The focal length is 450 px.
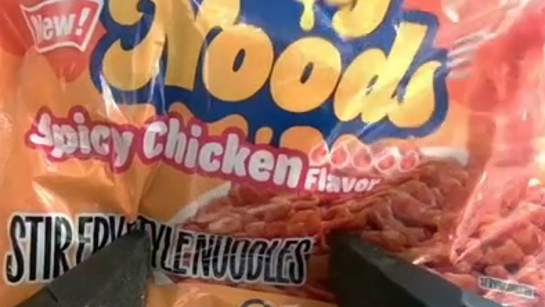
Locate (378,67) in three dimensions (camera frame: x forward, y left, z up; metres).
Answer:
(0.084, -0.018, 0.015)

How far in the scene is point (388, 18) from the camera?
83 millimetres

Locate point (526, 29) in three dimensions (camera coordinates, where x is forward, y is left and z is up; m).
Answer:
(0.091, -0.046, 0.022)

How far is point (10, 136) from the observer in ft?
0.271

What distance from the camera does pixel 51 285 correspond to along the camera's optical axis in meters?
0.072

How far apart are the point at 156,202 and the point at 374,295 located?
0.045 meters

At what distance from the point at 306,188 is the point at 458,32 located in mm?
38

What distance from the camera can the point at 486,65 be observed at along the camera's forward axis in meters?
0.090

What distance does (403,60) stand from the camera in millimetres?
85

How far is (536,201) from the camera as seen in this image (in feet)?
0.321

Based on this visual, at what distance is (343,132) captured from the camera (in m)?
0.086

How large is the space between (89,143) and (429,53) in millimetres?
64

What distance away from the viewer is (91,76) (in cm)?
8.0

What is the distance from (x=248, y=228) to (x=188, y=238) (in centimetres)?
1.2

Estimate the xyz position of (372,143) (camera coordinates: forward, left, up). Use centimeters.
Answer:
(8.8, -1.8, 0.2)

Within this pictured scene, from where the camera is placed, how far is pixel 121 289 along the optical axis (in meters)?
0.080
